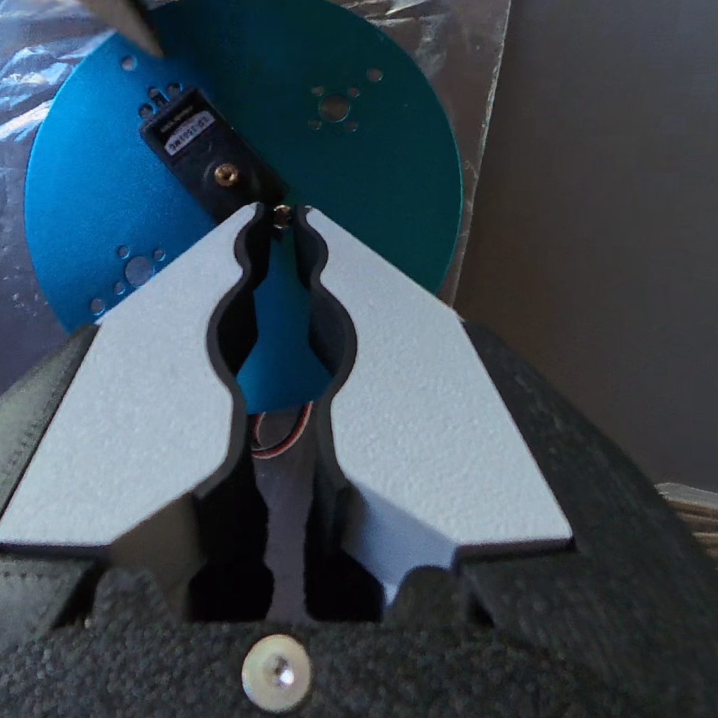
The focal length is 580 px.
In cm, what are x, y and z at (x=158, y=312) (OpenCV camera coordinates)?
(-3.5, -0.9, 9.5)

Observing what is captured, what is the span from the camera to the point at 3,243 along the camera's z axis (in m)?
0.179

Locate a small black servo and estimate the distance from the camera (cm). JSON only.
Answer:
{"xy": [196, 146], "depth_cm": 14.3}

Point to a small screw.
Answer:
[281,216]

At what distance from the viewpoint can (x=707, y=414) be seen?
19.0cm

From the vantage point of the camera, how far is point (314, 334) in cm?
10.9

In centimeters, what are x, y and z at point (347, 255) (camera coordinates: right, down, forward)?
(-0.3, -2.2, 11.2)

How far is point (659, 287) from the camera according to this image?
18.9 cm

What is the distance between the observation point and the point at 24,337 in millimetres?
180

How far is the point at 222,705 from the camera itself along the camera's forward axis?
0.169ft

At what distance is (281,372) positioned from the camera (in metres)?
0.152

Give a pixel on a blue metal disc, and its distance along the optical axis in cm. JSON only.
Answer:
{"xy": [354, 180], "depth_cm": 15.3}

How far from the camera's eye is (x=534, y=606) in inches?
2.56
